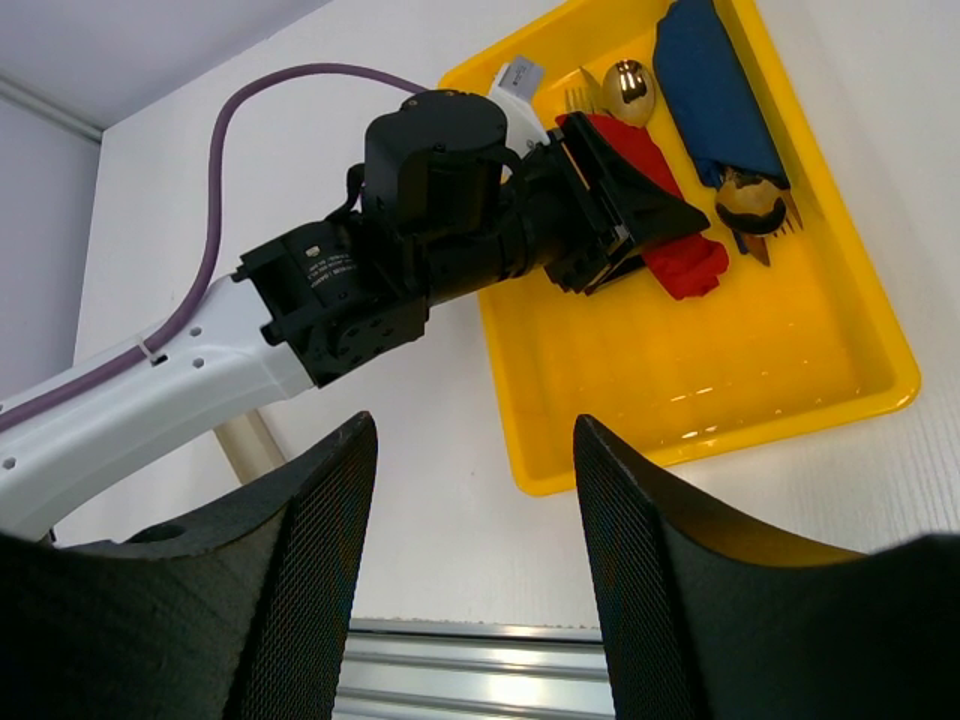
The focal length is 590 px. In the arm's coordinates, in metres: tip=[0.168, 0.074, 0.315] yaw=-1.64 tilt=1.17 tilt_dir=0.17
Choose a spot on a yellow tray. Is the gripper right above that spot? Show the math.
Yellow tray: at (795, 348)
Going straight down, the gripper lands at: (693, 474)
Error right in the image: about 0.073 m
Error up in the image: about 0.081 m
Image right, in the arm's axes = (cos(yaw), sin(yaw)) = (cos(-1.64), sin(-1.64)) = (-0.069, -0.998)
Image up, in the arm's axes = (-sin(yaw), cos(yaw)) = (0.998, -0.069)
Move = error right * image right + error up * image up = 0.073 * (-0.069, -0.998) + 0.081 * (0.998, -0.069) = (0.076, -0.078) m
New position = tip + move = (0.168, 0.074) + (0.076, -0.078) = (0.244, -0.004) m
Distance to move = sqrt(0.076^2 + (-0.078)^2) = 0.109 m
Lined up (within 0.02 m)? 0.109 >= 0.02, so no
